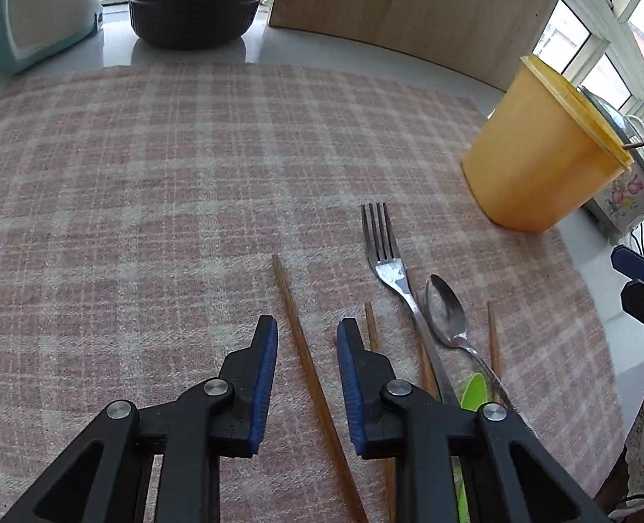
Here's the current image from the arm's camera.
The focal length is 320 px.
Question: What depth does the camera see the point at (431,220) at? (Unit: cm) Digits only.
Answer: 24.5

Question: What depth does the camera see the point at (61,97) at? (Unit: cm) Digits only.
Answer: 18.7

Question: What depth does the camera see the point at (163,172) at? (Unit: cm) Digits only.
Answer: 18.8

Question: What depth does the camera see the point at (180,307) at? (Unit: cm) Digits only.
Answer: 15.4

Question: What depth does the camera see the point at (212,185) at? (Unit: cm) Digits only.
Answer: 19.5

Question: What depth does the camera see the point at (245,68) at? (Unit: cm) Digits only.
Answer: 27.3

